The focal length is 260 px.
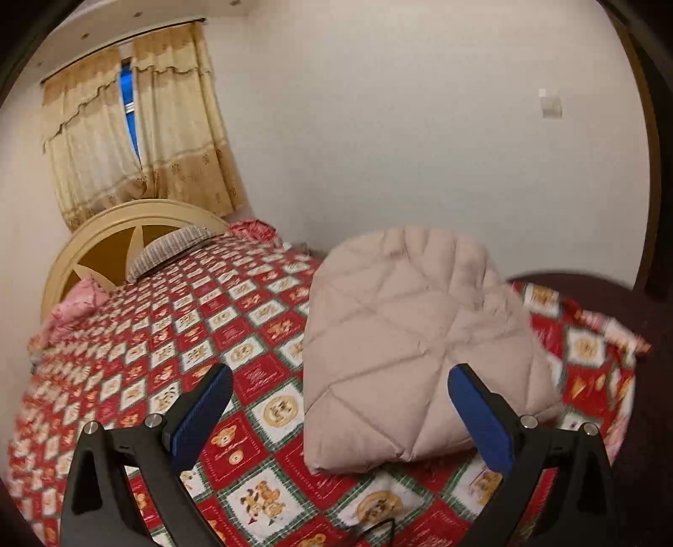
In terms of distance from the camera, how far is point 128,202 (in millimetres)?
1323

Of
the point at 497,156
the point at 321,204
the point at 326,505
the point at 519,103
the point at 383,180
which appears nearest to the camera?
the point at 326,505

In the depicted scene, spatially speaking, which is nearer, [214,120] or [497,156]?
[497,156]

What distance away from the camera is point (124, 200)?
1327mm

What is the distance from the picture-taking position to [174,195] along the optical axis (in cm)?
156.9

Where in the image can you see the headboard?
[97, 236]

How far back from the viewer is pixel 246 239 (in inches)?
59.51

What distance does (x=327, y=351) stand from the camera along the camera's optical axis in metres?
0.262

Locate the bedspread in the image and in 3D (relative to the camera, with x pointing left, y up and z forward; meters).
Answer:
[168, 337], at (0.450, -0.164, 0.574)

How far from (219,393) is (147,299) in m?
1.121

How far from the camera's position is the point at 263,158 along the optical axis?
196.7 cm

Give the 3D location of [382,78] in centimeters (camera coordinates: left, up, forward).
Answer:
(-23.0, 101.2, 104.8)

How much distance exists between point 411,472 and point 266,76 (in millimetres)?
2399

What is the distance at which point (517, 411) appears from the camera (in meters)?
0.145

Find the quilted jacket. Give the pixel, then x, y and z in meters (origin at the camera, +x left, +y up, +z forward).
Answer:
(417,349), at (-0.070, -0.066, 0.211)

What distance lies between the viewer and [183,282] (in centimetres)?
95.7

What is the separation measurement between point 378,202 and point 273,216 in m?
1.005

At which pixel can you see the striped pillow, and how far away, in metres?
[168, 248], 1.319 metres

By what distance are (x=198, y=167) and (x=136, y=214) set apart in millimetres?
570

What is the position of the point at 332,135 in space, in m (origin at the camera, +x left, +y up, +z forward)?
(0.028, 0.897, 1.512)

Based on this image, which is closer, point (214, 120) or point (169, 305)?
point (169, 305)
